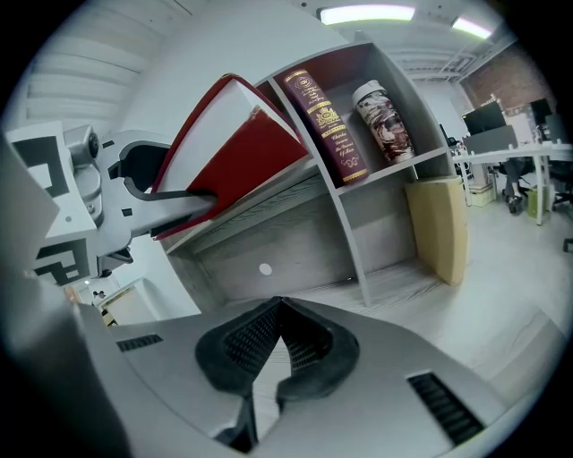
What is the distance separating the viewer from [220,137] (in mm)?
80

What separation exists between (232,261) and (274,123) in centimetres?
51.5

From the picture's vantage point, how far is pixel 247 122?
0.07 m

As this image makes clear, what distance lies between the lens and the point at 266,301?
99 millimetres

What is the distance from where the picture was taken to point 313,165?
0.713ft

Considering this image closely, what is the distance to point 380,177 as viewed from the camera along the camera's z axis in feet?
0.62

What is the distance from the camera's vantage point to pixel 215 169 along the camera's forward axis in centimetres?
9.9

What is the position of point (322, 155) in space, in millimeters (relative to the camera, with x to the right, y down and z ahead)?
(69, -138, 226)

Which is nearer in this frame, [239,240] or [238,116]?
[238,116]

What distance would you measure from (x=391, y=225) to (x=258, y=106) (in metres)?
0.41

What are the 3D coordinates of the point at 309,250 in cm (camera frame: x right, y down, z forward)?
(7.3, 6.1, 40.5)

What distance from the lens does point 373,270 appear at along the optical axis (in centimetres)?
36.4

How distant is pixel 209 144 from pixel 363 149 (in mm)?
357

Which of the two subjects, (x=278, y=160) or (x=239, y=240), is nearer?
(x=278, y=160)

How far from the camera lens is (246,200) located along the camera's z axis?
0.877 feet

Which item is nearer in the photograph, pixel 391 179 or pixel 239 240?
pixel 391 179

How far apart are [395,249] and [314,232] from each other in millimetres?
248
